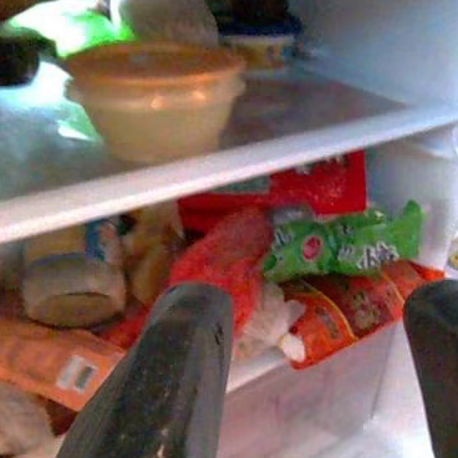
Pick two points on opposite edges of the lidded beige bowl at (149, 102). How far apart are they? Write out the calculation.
Actual size: about 10.0 cm
Opposite edges: (79, 102), (233, 102)
Size in the image = 233 - 79 = 154 px
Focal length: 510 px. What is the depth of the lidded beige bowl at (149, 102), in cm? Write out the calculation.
Depth = focal length * actual size / size in the image = 510 * 10.0 / 154 = 33.1 cm
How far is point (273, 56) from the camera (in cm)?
56.8
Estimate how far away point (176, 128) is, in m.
0.325
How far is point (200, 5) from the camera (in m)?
0.501
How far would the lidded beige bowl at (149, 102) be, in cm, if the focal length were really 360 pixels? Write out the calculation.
Depth = focal length * actual size / size in the image = 360 * 10.0 / 154 = 23.4 cm
